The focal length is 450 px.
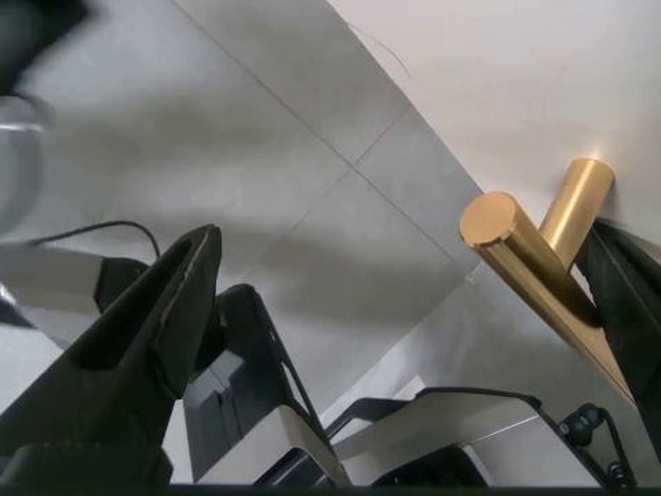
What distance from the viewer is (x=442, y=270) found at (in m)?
0.906

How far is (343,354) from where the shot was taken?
3.211 ft

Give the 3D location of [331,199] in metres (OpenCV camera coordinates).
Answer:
(0.003, -0.084, 0.783)

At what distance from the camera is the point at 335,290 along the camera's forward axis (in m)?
0.868

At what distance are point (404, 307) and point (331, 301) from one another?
0.160 meters

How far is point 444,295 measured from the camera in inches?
37.10

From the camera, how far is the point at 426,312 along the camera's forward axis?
0.961 meters

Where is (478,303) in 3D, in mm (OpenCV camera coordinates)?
(302, 113, 903)

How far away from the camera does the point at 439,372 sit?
2.977 feet

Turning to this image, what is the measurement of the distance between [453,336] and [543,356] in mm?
190

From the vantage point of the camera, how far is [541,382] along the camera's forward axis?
0.753m

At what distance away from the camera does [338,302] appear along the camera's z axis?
88.7cm

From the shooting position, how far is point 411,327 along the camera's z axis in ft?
3.205

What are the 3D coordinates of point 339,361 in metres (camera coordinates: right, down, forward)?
(0.022, 0.247, 0.990)
